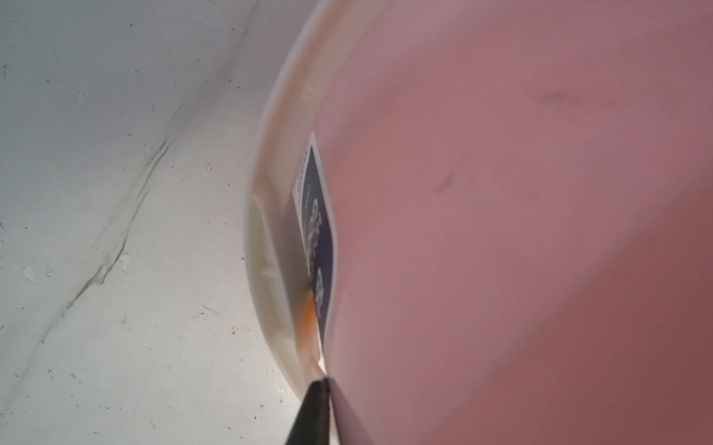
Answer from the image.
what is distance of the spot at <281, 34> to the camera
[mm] Its depth is about 229 millimeters.
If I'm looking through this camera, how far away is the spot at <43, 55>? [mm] About 215 millimeters.
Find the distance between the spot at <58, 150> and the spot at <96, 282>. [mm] Just about 80 millimeters.
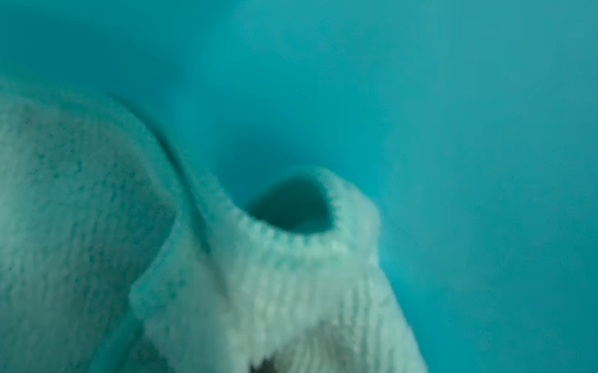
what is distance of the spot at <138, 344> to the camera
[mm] Its depth is about 84 millimeters.
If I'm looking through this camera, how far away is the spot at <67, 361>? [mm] About 92 millimeters.
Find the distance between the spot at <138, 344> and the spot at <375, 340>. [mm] Just about 45 millimeters.
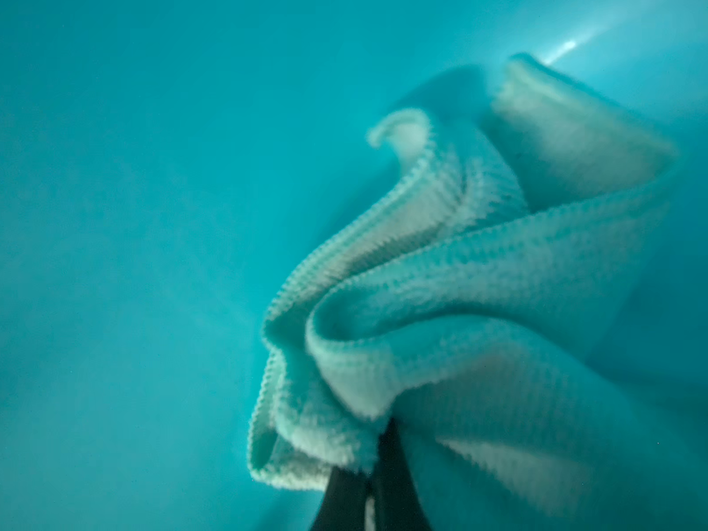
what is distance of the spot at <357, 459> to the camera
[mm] Its depth is about 73 millimeters.
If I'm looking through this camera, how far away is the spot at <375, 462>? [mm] About 75 millimeters.
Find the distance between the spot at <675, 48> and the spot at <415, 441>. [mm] Just about 110 millimeters.
